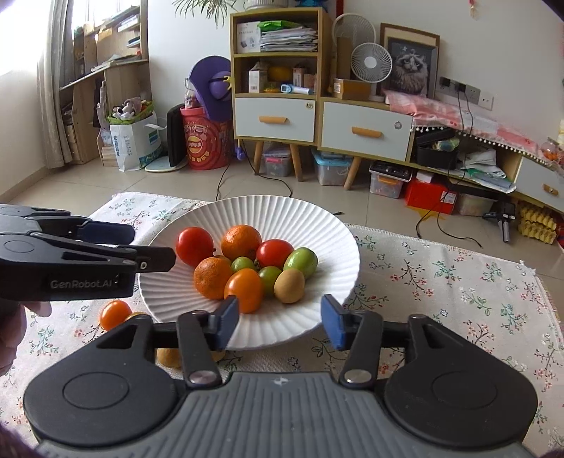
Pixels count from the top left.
Operator: Give me the range from the camera to the white ribbed plate at (317, 224).
Robot: 283 millimeters, roughly.
Operator: Measured from the camera, is the floral cloth at (458, 288) farther than the orange tomato at (115, 314)?
Robot: Yes.
Operator: The brown kiwi at (289, 284): more than 500 millimeters from the lens or not?
Robot: No.
